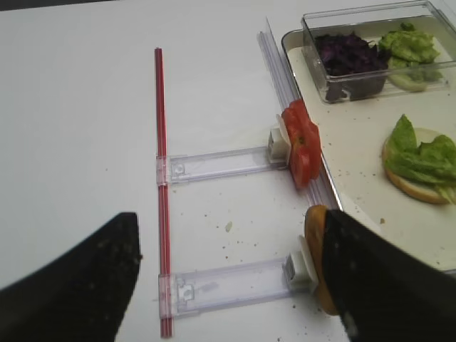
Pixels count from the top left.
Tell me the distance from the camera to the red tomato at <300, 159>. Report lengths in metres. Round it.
0.36
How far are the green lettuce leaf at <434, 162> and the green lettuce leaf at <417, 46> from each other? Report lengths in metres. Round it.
0.20
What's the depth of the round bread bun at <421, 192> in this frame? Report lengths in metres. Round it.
0.37
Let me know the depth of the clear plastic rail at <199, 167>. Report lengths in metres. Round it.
0.42
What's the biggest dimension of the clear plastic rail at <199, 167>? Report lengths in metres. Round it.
0.14
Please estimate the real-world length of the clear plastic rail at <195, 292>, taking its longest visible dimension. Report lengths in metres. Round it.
0.12
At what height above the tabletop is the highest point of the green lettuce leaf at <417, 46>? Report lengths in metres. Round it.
0.04
